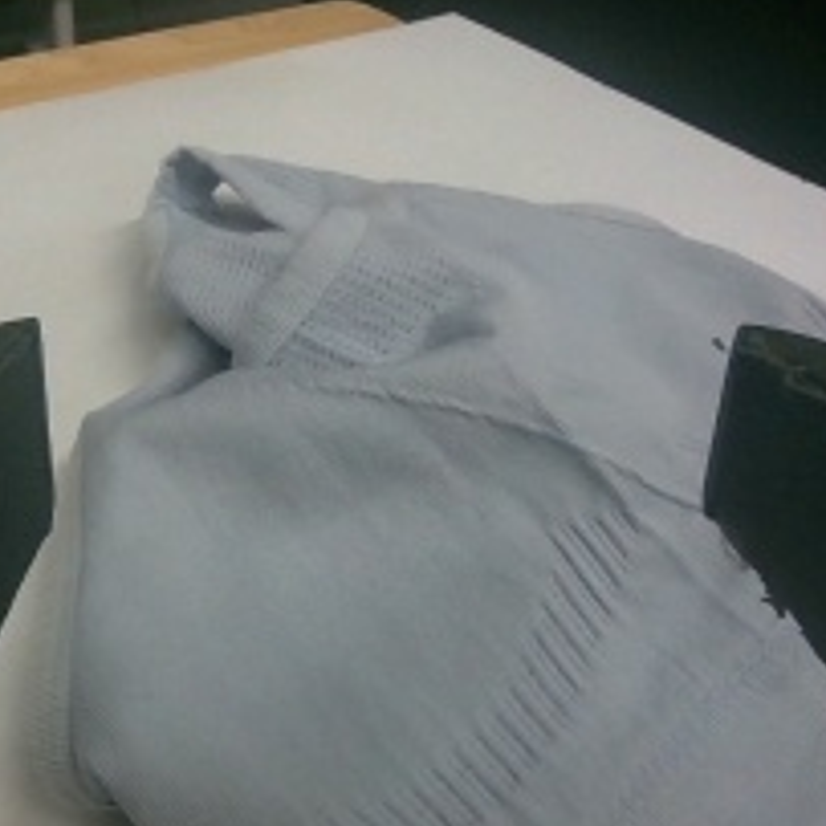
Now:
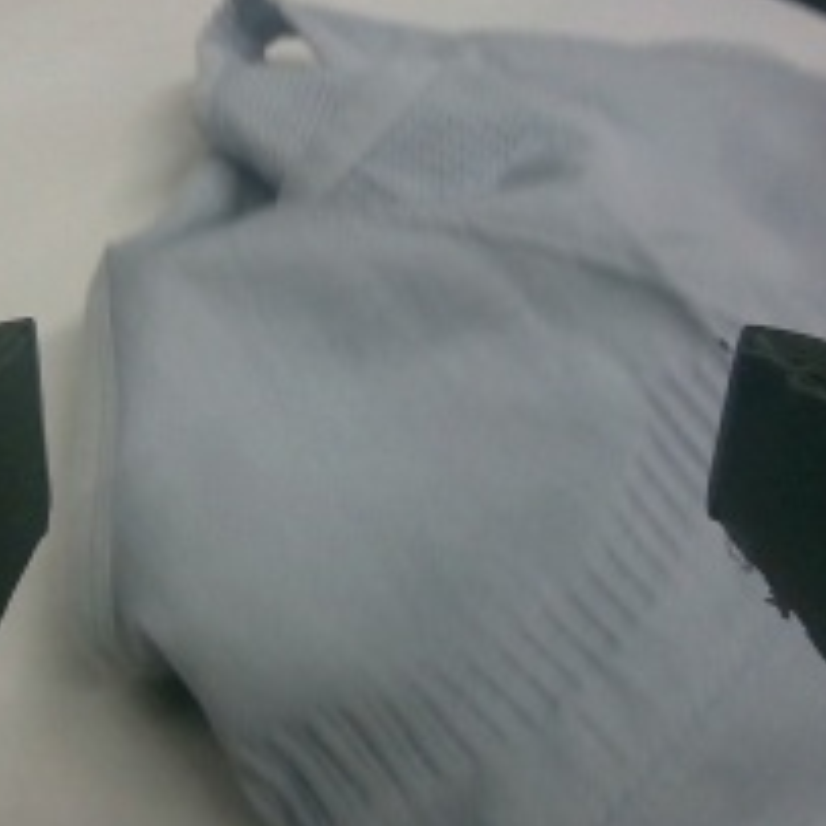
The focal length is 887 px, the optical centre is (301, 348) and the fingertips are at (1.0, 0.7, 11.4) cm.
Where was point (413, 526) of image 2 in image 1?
[341, 670]
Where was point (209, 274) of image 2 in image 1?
[163, 441]
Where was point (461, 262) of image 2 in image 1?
[385, 424]
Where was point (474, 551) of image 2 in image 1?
[395, 692]
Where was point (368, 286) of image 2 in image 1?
[302, 450]
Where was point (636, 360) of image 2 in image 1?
[544, 509]
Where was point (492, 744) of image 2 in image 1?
out of view
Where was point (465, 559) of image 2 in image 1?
[387, 700]
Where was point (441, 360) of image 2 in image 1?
[369, 515]
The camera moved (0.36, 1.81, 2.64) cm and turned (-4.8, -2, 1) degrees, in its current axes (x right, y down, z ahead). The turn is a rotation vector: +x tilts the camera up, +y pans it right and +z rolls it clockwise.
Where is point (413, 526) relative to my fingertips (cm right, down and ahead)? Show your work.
Same point in image 1: (341, 670)
Lens distortion: small
With the camera's turn undone = (341, 670) rotated by (4.8, 2, -1) degrees = (375, 588)
Shift in y = 588 − 526 = 62 px
Pixels from centre = 588 − 348 = 240 px
Depth = (focal length × move down − pixels from centre × move ahead) / shift = (887 × 1.81 − 240 × 2.64) / 62 = (1605.47 − 633.6) / 62 = 971.87 / 62 = 15.7 cm
Right of the camera = (x − centre x) × depth / focal length = (413 − 301) × 15.7 / 887 = 2.0 cm
Down from the camera = (y − centre y) × depth / focal length = (526 − 348) × 15.7 / 887 = 3.2 cm
From the fingertips = (right, down, depth) − fingertips = (2.0, 3.2, 15.7) − (1.0, 0.7, 11.4) = (1.0, 2.5, 4.3) cm
Would the fingertips close on that exact spot? no
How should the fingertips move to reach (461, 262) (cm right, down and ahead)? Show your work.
Same point in image 1: (385, 424)
Lens distortion: small
With the camera's turn undone = (385, 424) rotated by (4.8, 2, -1) degrees = (417, 348)
Shift in y = 348 − 262 = 86 px
Pixels from centre = 348 − 348 = 0 px
Depth = (focal length × move down − pixels from centre × move ahead) / shift = (887 × 1.81 − 0 × 2.64) / 86 = (1605.47 − 0) / 86 = 1605.47 / 86 = 18.7 cm
Right of the camera = (x − centre x) × depth / focal length = (461 − 301) × 18.7 / 887 = 3.4 cm
Down from the camera = (y − centre y) × depth / focal length = (262 − 348) × 18.7 / 887 = -1.8 cm
From the fingertips = (right, down, depth) − fingertips = (3.4, -1.8, 18.7) − (1.0, 0.7, 11.4) = (2.4, -2.5, 7.3) cm
Would the fingertips close on that exact spot? no
